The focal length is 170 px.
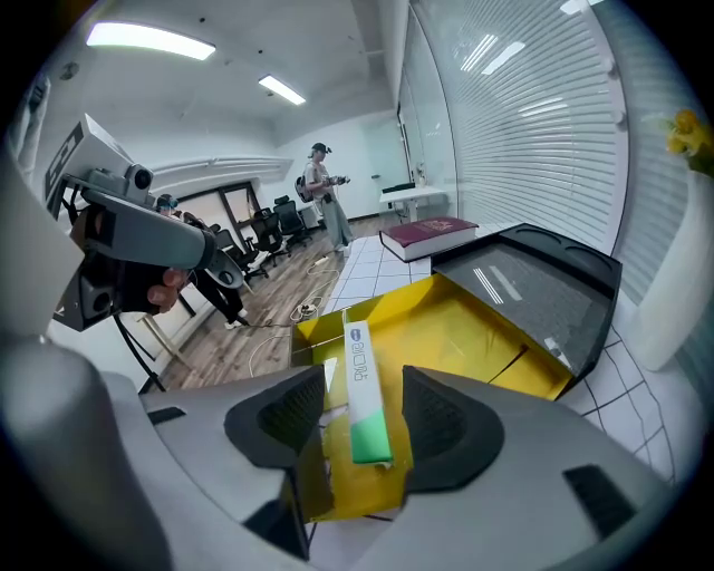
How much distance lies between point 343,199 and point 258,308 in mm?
3251

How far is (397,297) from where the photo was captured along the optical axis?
22.3 centimetres

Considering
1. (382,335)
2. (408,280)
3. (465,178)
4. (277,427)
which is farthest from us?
(465,178)

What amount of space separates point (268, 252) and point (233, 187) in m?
1.637

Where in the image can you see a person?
(325, 189)

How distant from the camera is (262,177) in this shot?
129.03 inches

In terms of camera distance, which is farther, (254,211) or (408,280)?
(254,211)

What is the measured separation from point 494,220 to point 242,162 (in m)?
3.663

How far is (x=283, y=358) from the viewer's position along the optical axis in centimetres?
120.8

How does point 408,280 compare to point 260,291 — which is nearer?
point 408,280

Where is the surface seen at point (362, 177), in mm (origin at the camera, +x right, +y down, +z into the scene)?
(32, -2511, 3547)

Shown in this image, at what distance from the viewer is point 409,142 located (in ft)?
7.488

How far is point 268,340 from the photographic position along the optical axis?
140.5 centimetres

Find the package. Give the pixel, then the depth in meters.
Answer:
[360, 367], 0.108 meters

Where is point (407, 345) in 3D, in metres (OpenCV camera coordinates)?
(0.057, 0.073, 0.195)

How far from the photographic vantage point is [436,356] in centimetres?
17.2

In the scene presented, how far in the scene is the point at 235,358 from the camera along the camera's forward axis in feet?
4.194

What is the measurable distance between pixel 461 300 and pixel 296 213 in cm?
391.8

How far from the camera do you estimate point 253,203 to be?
3.339 m
